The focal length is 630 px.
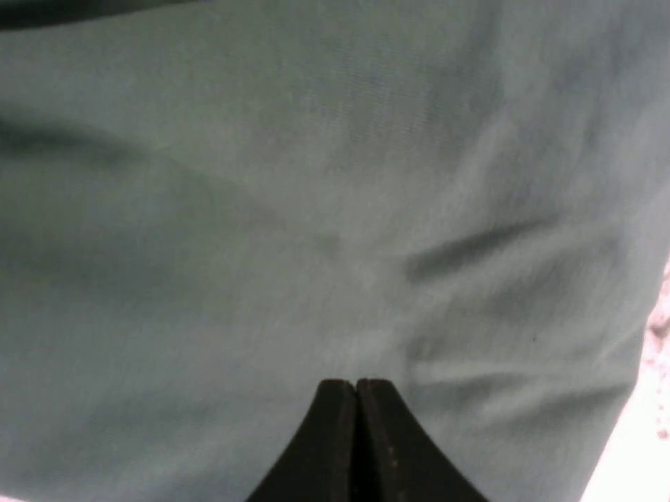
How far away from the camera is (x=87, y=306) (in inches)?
8.01

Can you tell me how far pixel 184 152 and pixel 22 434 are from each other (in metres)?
0.118

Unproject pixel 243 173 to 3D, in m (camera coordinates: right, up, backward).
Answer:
(-0.027, 0.023, -0.187)

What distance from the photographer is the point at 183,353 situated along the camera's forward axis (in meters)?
0.202

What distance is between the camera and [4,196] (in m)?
0.201

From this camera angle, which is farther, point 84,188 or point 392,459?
point 84,188

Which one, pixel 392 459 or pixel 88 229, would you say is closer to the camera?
pixel 392 459

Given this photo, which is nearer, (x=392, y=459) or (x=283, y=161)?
(x=392, y=459)

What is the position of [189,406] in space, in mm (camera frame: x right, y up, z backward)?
(-48, -52, -208)

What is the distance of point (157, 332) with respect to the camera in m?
0.201

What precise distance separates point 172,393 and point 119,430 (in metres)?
0.024

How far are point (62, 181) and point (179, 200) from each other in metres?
0.037

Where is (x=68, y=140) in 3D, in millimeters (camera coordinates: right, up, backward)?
(-80, 33, -193)

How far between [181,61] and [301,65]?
0.110 ft

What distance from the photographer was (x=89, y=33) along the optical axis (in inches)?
7.16

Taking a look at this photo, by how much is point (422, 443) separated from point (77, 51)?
15.3 cm

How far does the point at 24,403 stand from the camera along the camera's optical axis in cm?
21.8

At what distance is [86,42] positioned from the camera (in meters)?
0.182

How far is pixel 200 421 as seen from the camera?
0.689 feet

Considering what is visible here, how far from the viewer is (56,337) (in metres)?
0.209

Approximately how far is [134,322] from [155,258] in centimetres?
2.2
